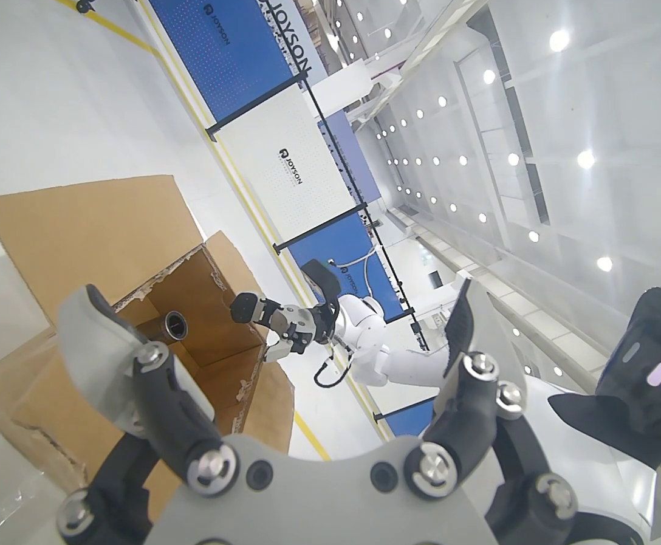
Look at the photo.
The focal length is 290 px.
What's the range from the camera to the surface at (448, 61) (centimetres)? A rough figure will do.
598
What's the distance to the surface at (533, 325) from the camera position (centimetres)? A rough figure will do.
598
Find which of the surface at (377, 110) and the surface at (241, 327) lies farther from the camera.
surface at (377, 110)
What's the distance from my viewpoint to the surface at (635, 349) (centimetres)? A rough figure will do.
41
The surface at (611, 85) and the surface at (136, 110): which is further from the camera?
surface at (611, 85)
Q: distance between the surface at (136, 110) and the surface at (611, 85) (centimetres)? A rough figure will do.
552
